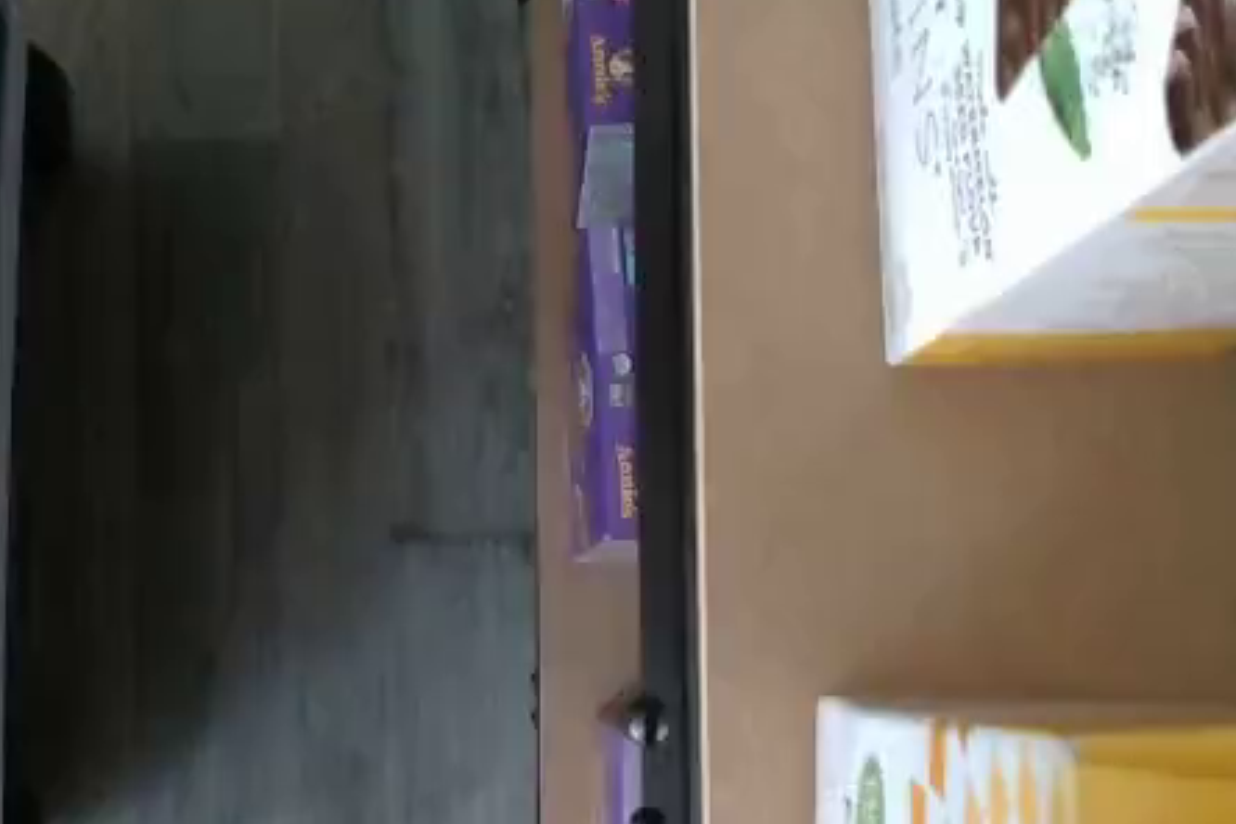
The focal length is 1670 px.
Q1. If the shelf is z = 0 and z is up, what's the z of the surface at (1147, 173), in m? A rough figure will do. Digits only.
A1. 0.11

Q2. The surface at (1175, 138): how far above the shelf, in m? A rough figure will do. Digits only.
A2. 0.12

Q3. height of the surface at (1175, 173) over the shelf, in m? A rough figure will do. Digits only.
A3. 0.11

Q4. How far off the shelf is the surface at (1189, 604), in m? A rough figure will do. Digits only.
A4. 0.00

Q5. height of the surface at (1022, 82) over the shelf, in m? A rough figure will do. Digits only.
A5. 0.08

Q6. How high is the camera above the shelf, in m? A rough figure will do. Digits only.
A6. 0.26

